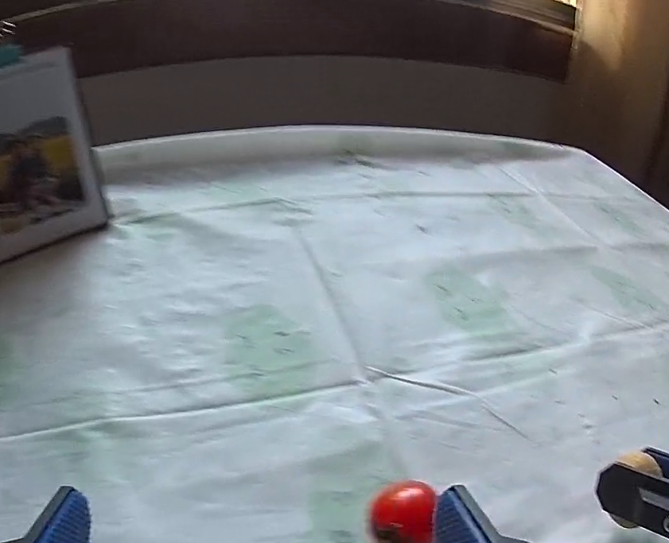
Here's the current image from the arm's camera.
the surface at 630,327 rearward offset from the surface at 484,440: 8 centimetres
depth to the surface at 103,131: 63 centimetres
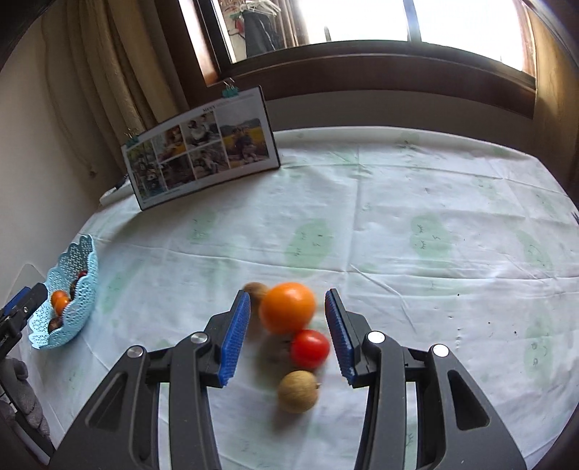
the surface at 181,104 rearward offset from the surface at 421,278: 51 centimetres
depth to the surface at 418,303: 15 centimetres
